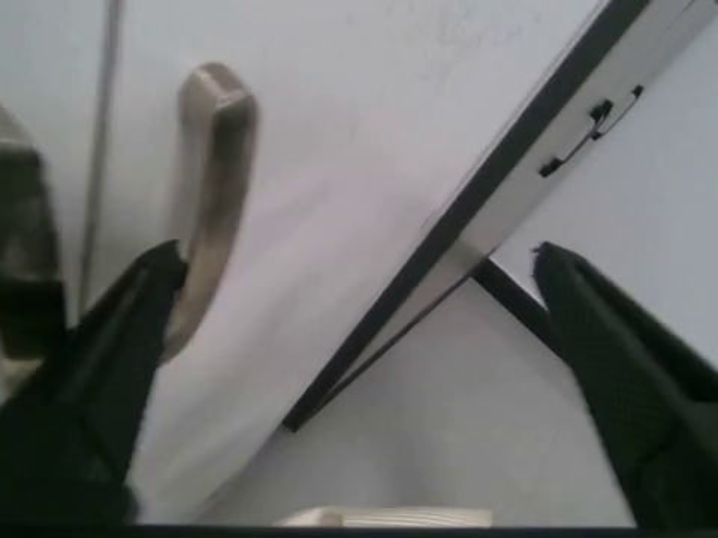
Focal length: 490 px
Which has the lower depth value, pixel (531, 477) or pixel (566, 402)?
pixel (531, 477)
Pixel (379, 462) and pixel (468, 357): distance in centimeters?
38.7
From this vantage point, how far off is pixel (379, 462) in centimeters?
86.0
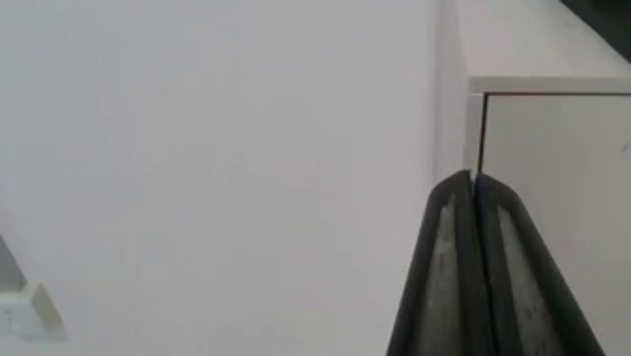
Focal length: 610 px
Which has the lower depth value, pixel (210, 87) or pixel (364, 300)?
pixel (210, 87)
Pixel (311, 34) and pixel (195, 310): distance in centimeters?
39.9
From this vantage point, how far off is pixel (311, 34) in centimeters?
56.5
